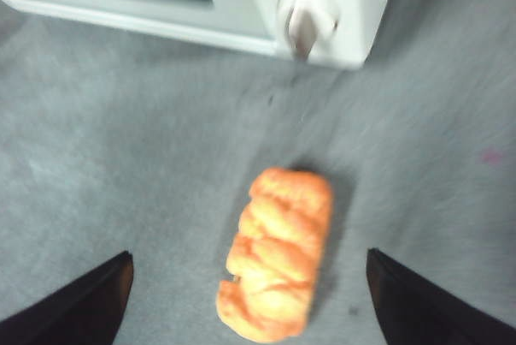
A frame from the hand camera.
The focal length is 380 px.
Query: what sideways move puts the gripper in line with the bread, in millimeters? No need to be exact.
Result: 15 mm to the right
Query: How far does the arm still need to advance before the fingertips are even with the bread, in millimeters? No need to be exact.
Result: 94 mm
